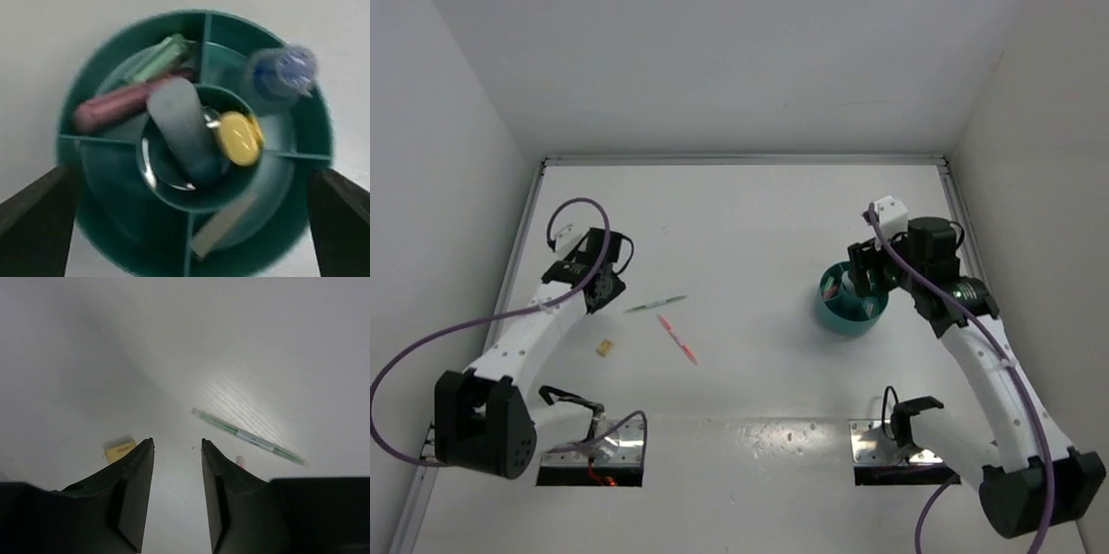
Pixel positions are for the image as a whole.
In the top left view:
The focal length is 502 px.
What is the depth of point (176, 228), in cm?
30.5
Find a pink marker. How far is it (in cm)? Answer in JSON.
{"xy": [117, 103], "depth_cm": 28.4}
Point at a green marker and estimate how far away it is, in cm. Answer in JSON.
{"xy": [163, 58], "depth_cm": 30.7}
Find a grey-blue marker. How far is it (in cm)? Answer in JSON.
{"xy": [182, 127], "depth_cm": 24.1}
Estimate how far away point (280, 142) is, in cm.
31.1
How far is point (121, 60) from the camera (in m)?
0.302
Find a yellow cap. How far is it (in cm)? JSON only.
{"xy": [237, 137], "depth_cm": 21.6}
